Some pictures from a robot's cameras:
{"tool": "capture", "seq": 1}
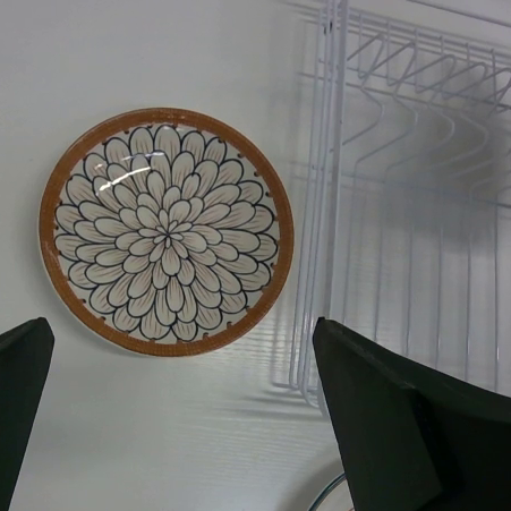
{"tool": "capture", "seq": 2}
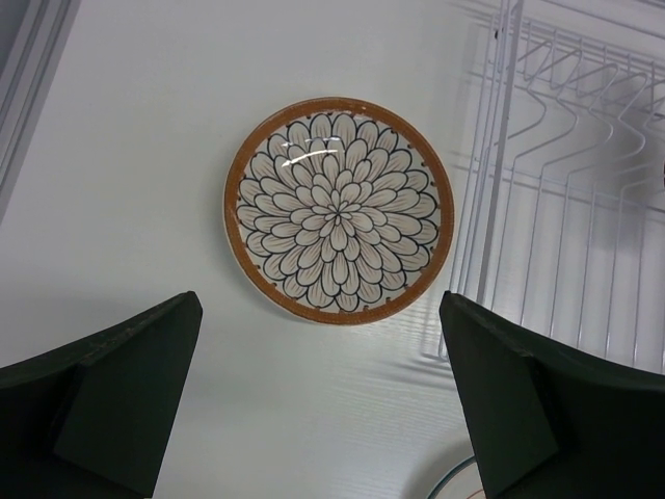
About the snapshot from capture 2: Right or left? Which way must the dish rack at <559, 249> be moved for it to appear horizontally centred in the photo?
left
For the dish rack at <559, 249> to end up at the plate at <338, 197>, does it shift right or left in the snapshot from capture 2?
left
